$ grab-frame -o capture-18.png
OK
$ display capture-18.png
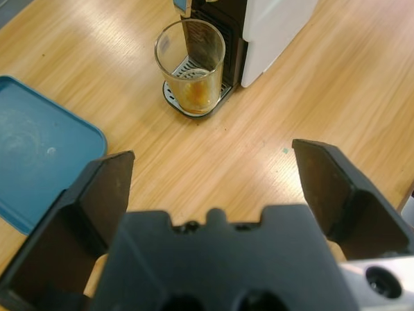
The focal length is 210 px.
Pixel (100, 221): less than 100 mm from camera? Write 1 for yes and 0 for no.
1
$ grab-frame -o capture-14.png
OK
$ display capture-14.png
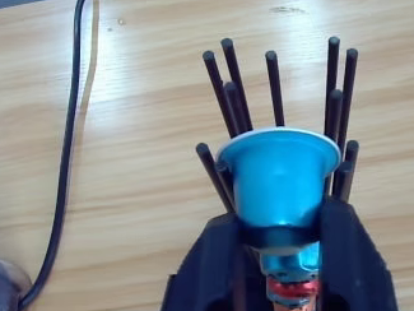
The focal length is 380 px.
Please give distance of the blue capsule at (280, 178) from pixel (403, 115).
My estimate is 281 mm.
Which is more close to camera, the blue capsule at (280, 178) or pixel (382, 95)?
That's the blue capsule at (280, 178).
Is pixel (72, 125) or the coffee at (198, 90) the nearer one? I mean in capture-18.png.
The coffee at (198, 90).
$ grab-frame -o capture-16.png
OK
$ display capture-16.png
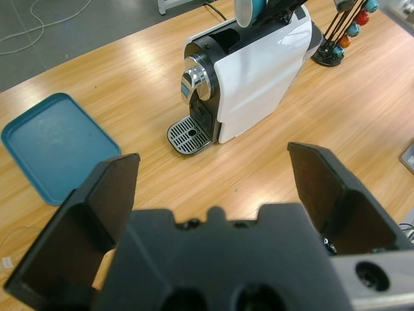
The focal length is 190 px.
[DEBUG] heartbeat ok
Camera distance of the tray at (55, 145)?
412 mm from the camera.
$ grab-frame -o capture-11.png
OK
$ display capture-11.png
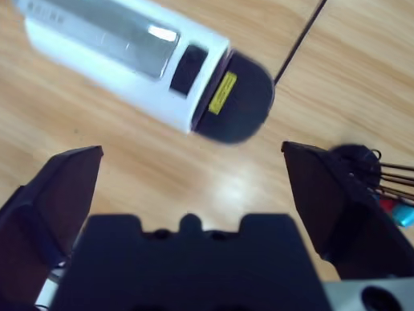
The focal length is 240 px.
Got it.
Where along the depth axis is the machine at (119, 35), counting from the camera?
The depth is 218 mm.
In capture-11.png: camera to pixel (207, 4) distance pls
423 mm from the camera.
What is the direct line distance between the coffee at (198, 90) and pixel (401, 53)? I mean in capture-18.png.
Around 360 mm, point to point.
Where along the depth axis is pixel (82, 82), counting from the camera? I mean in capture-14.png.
Depth: 431 mm.
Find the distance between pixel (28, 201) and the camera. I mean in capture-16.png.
Looks like 372 mm.
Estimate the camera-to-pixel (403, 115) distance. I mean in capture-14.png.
325 mm, roughly.
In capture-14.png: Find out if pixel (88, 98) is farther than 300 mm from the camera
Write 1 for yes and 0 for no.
1
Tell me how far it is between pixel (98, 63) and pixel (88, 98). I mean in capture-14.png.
Approximately 45 mm.
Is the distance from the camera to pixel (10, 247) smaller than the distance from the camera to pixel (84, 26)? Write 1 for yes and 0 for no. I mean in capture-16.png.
1
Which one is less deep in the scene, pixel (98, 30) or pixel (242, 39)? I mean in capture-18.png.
Pixel (242, 39) is nearer the lens.
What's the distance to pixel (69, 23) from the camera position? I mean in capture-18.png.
About 367 mm from the camera.
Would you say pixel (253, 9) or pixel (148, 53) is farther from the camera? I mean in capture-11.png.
Pixel (253, 9).
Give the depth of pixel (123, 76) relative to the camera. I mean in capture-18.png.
Roughly 337 mm.
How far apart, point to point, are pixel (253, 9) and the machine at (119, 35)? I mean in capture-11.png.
roughly 299 mm
